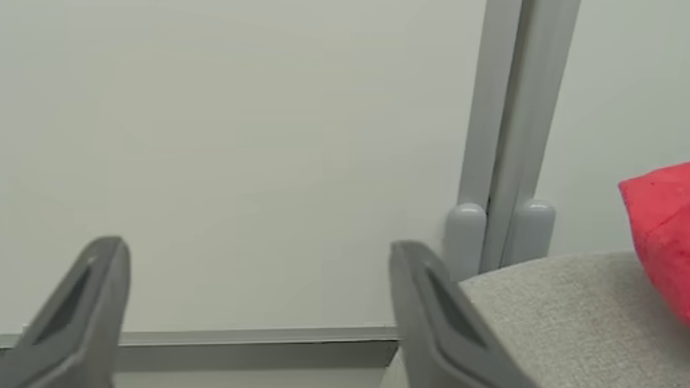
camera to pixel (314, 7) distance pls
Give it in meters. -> 0.606 meters.
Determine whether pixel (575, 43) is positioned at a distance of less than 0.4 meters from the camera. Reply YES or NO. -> NO.
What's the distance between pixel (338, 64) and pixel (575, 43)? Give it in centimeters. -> 21.9 centimeters.
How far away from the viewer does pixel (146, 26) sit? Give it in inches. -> 23.2 inches.
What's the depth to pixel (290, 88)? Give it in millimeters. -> 634 millimeters.
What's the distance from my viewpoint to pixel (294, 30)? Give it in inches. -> 24.1 inches.
